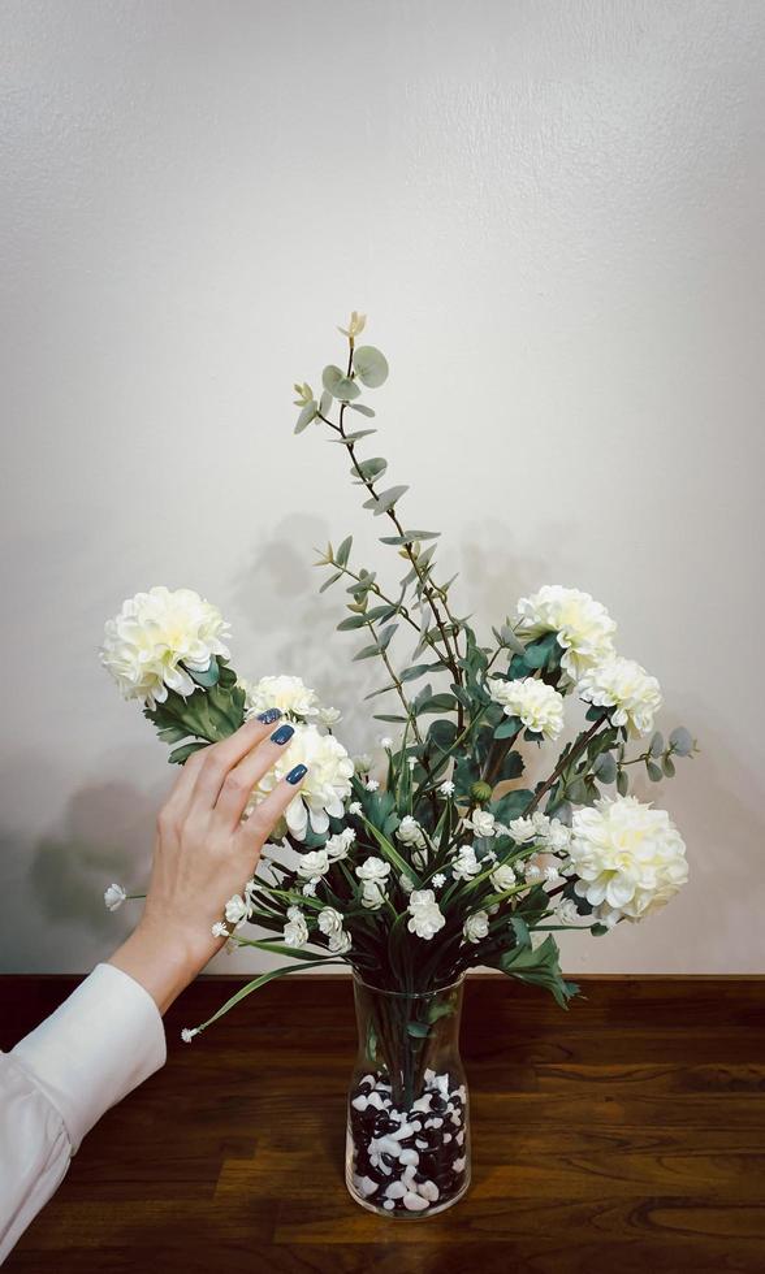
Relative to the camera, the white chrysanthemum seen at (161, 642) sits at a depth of 856 millimeters.
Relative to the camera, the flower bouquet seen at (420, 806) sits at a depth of 971 millimeters.
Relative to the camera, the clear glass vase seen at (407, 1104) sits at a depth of 924 millimeters.
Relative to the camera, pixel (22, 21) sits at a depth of 1117 millimeters.
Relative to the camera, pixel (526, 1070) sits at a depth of 1101 millimeters.
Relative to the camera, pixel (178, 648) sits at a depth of 857 millimeters.
